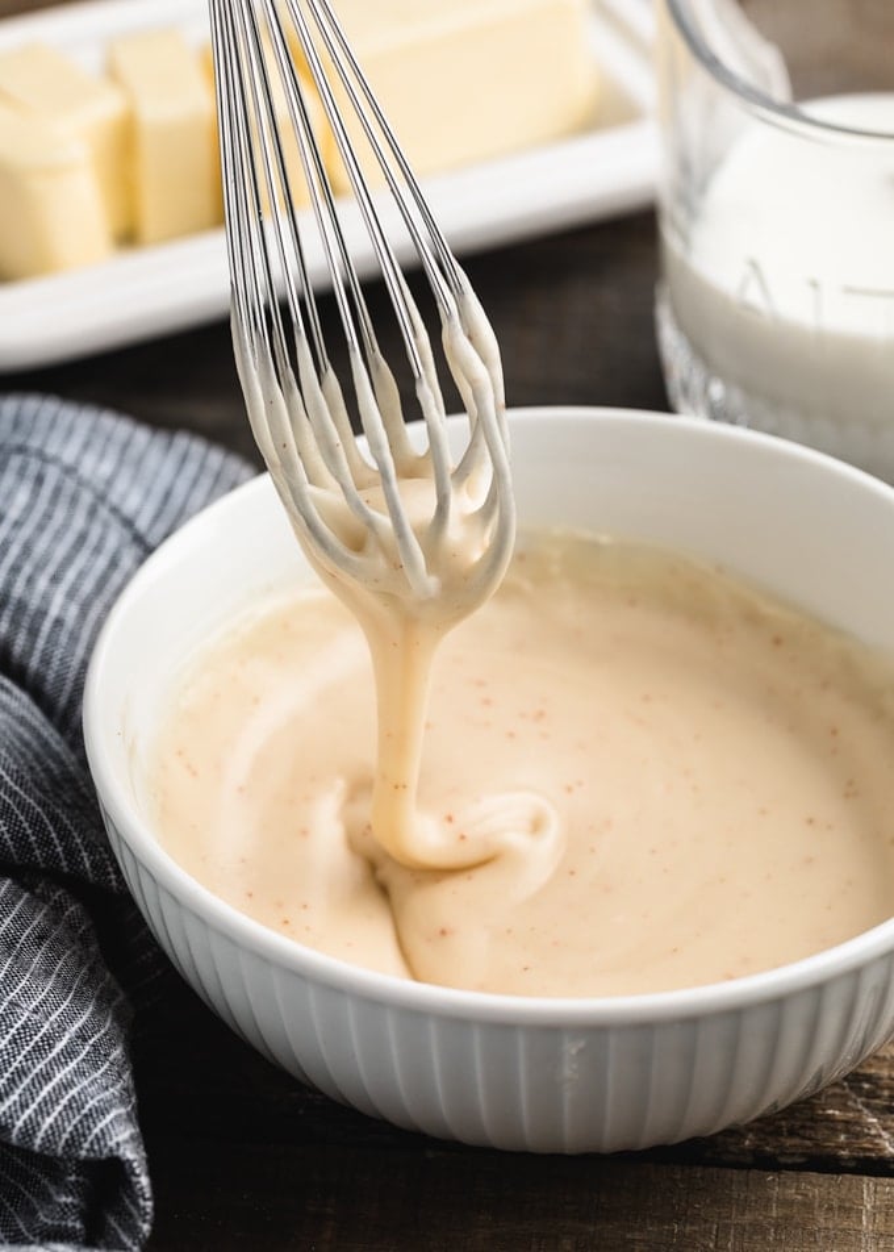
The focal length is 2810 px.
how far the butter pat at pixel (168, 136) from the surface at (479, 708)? Around 18.0 centimeters.
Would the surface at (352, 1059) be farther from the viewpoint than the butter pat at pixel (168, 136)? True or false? False.
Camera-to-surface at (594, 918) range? Around 41.1 centimeters.
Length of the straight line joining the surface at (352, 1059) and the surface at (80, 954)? Around 5.1 centimeters.
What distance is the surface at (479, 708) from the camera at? Around 44.6 centimeters.
